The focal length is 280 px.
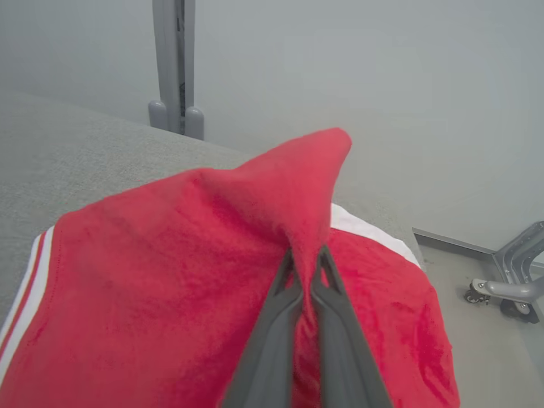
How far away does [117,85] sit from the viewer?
0.615 meters

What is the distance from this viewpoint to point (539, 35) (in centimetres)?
43.6

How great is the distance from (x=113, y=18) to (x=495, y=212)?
0.951 m

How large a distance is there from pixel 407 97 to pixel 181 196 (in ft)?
1.779

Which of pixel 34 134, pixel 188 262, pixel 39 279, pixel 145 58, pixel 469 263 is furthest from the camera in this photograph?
pixel 469 263

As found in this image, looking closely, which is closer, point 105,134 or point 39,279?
point 39,279

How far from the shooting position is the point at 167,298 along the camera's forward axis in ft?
0.456

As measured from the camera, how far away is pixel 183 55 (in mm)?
575

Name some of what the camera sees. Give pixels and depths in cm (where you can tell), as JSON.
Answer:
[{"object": "white band", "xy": [375, 232]}, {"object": "garment", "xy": [178, 272], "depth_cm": 14.2}]

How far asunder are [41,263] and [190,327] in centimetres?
11.6

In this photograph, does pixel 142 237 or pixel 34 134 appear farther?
pixel 34 134

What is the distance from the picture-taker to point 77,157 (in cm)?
28.6

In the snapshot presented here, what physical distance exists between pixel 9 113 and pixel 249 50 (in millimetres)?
375

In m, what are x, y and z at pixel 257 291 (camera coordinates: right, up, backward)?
(-0.007, -0.038, -0.121)

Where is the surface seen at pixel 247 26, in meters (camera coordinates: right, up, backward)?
(-0.042, 0.311, -0.518)

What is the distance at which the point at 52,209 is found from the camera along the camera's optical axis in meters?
0.234

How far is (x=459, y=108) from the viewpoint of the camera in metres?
0.539

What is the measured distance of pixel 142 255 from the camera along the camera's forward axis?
0.508 ft
